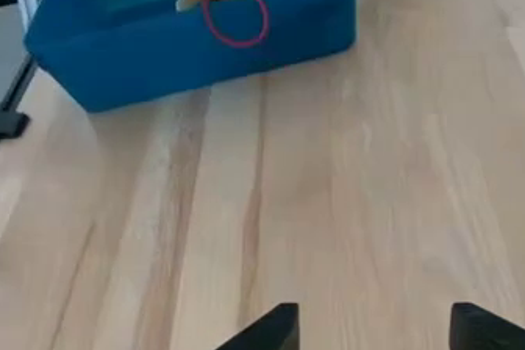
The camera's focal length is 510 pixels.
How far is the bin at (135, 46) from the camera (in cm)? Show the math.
Real span ~ 24.4 cm
Edges: (27, 32), (355, 32)
Span in pixels = 355 - 27 = 328 px
Depth = focal length * real span / span in pixels = 510 * 24.4 / 328 = 37.9 cm
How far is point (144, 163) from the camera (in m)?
0.365
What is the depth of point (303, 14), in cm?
36.7
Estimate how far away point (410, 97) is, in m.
0.354
